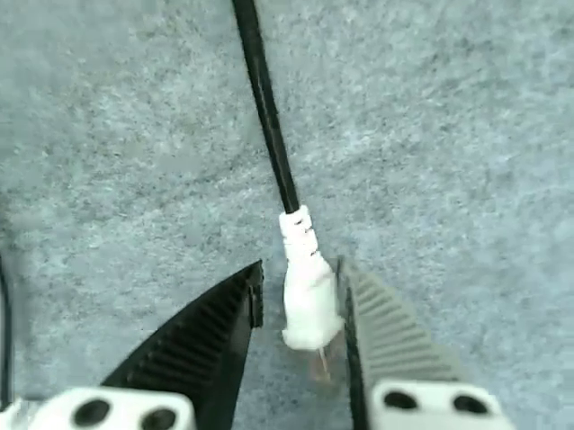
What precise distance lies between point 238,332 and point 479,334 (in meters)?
0.081

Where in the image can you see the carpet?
(450,135)

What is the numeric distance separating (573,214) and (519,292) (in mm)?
28

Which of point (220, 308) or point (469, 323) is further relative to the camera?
point (469, 323)

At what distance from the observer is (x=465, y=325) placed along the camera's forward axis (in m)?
0.131

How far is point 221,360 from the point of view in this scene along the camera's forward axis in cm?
9.0

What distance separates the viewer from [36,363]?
0.134 m

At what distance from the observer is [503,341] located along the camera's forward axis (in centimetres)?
13.4

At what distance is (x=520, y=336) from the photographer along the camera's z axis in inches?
5.26

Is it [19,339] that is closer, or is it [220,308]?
[220,308]

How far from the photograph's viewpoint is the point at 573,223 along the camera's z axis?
11.4 cm

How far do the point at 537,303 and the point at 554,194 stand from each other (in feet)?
0.125

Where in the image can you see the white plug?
(310,300)

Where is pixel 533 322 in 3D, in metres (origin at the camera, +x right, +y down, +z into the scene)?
(0.079, 0.035, 0.131)

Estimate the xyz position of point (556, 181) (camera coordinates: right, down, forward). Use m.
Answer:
(0.072, -0.009, 0.109)

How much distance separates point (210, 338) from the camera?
0.095m

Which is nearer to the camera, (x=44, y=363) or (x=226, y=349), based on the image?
(x=226, y=349)

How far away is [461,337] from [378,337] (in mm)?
56

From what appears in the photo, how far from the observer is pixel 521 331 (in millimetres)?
133
